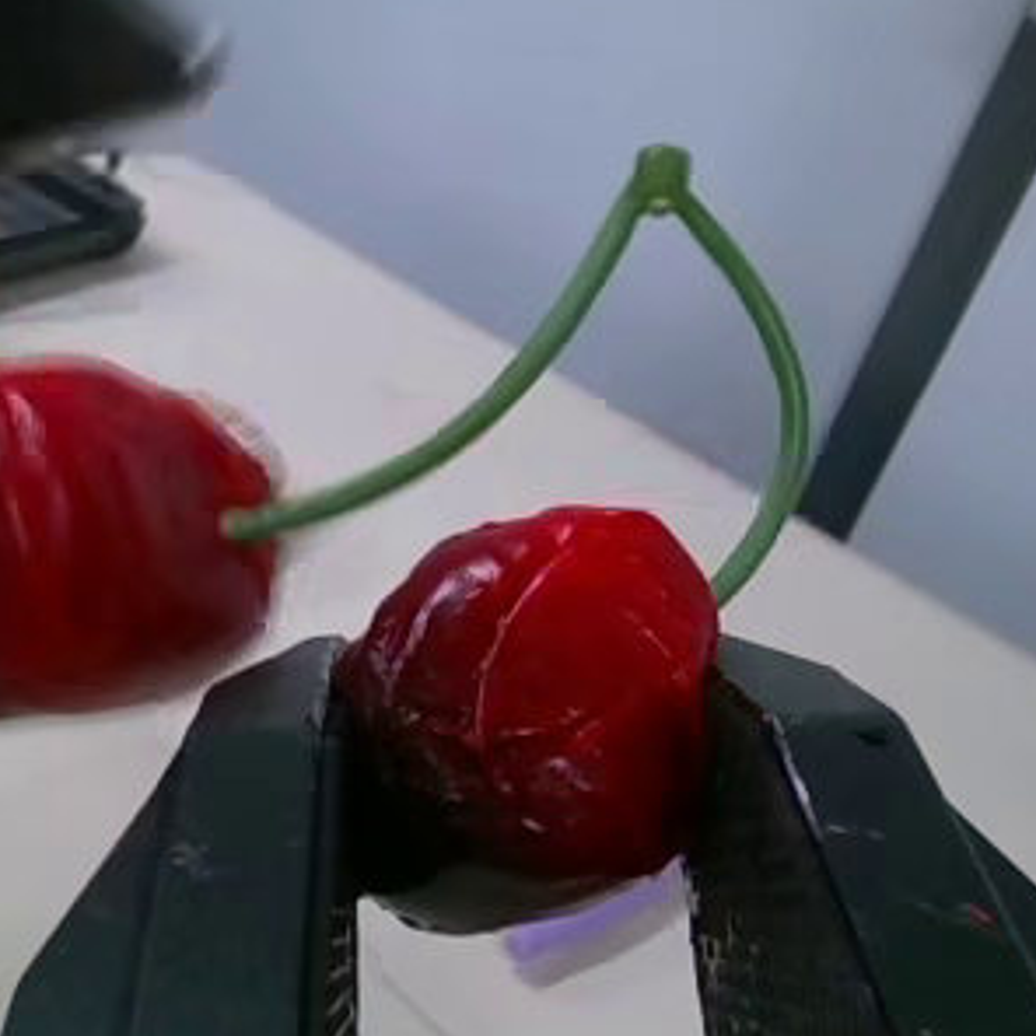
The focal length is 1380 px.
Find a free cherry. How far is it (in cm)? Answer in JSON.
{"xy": [50, 544], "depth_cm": 8.9}
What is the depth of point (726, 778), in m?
0.084
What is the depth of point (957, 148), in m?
0.732
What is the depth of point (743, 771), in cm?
8.0
